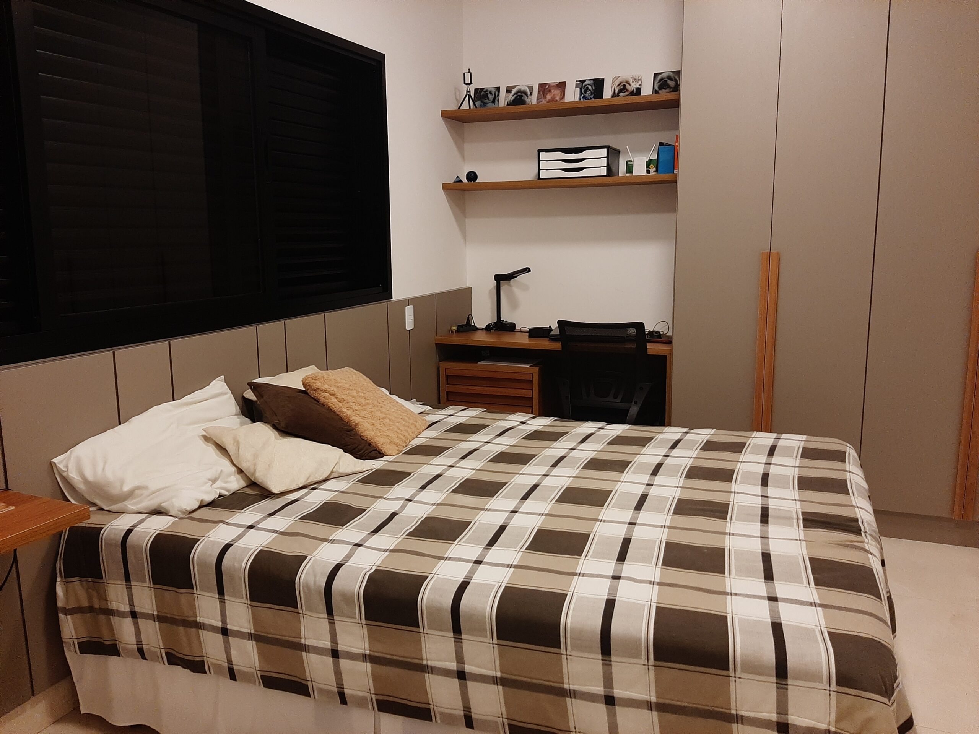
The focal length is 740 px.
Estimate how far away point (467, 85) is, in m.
3.95
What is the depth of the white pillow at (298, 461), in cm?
238.4
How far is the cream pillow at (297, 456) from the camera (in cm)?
238.4
